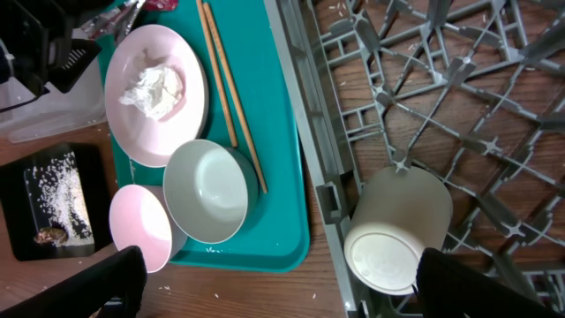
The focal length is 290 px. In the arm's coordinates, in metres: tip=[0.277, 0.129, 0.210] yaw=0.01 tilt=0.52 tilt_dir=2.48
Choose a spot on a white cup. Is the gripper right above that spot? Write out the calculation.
White cup: at (401, 220)
Going straight down, the gripper lands at: (367, 170)
Gap right in the picture ≈ 0.035 m
Gap up in the picture ≈ -0.014 m
Picture right, in the arm's axes = (cos(yaw), sin(yaw)) = (cos(0.01), sin(0.01)) = (1.000, 0.010)
Picture up, in the arm's axes = (-sin(yaw), cos(yaw)) = (-0.010, 1.000)
Move = gap right × picture right + gap up × picture up = 0.035 × (1.000, 0.010) + (-0.014) × (-0.010, 1.000) = (0.035, -0.014) m
Goal = tip + move = (0.277, 0.129) + (0.035, -0.014) = (0.312, 0.115) m
Distance to move = √(0.035² + (-0.014)²) = 0.038 m
Lined up (within 0.02 m)? 0.038 ≥ 0.02, so no
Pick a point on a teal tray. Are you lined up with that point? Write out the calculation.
Teal tray: at (267, 246)
Going straight down, the gripper lands at: (367, 170)
Gap right in the picture ≈ -0.114 m
Gap up in the picture ≈ -0.103 m
Picture right, in the arm's axes = (cos(yaw), sin(yaw)) = (cos(0.01), sin(0.01)) = (1.000, 0.010)
Picture up, in the arm's axes = (-sin(yaw), cos(yaw)) = (-0.010, 1.000)
Move = gap right × picture right + gap up × picture up = -0.114 × (1.000, 0.010) + (-0.103) × (-0.010, 1.000) = (-0.113, -0.104) m
Goal = tip + move = (0.277, 0.129) + (-0.113, -0.104) = (0.164, 0.025) m
Distance to move = √((-0.113)² + (-0.104)²) = 0.154 m
Lined up (within 0.02 m)? 0.154 ≥ 0.02, so no
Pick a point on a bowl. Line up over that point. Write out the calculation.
Bowl: at (150, 138)
Going straight down, the gripper lands at: (367, 170)
Gap right in the picture ≈ -0.300 m
Gap up in the picture ≈ 0.026 m
Picture right, in the arm's axes = (cos(yaw), sin(yaw)) = (cos(0.01), sin(0.01)) = (1.000, 0.010)
Picture up, in the arm's axes = (-sin(yaw), cos(yaw)) = (-0.010, 1.000)
Move = gap right × picture right + gap up × picture up = -0.300 × (1.000, 0.010) + 0.026 × (-0.010, 1.000) = (-0.300, 0.023) m
Goal = tip + move = (0.277, 0.129) + (-0.300, 0.023) = (-0.023, 0.152) m
Distance to move = √((-0.300)² + 0.023²) = 0.301 m
Already lined up (within 0.02 m)? 0.301 ≥ 0.02, so no
